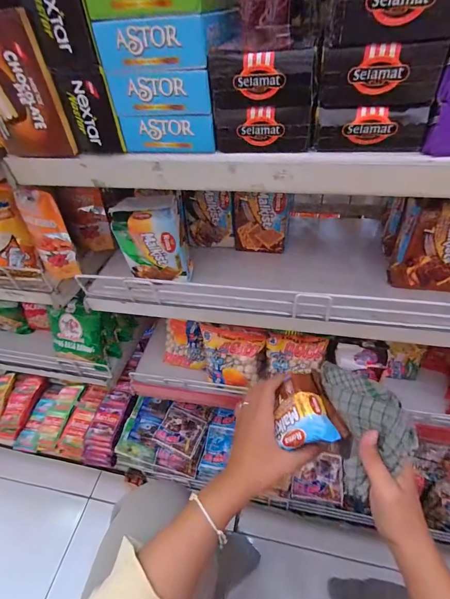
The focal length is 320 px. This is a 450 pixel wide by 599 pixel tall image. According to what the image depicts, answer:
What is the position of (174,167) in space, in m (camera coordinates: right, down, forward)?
(-0.048, -0.125, 0.299)

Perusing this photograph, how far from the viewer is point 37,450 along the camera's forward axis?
32.07 inches

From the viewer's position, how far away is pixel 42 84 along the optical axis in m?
0.268

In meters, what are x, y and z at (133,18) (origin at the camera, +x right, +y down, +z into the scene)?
(-0.066, -0.202, 0.227)

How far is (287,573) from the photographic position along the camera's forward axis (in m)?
0.991

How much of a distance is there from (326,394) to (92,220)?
17.01 inches

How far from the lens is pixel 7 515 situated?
100.6 centimetres

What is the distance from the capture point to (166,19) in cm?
22.4

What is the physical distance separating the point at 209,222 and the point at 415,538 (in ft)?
1.456

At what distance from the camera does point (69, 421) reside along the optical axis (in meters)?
0.811

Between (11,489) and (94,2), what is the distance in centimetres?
130.5

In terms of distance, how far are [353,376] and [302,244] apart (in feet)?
0.750

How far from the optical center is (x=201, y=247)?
518mm

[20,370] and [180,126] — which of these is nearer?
[180,126]

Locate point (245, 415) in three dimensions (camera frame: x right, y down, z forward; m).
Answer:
(0.026, 0.147, 0.397)

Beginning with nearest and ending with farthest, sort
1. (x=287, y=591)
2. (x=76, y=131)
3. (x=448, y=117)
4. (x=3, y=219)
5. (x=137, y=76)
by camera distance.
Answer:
(x=448, y=117) < (x=137, y=76) < (x=76, y=131) < (x=3, y=219) < (x=287, y=591)

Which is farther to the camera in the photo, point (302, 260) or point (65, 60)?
point (302, 260)

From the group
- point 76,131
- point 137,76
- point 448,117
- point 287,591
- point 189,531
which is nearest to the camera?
point 448,117

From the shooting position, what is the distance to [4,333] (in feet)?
2.766

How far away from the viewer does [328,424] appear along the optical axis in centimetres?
34.4

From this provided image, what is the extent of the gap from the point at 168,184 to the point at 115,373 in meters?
0.487

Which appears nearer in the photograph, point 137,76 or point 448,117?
point 448,117

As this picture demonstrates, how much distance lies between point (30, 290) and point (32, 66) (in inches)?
12.80
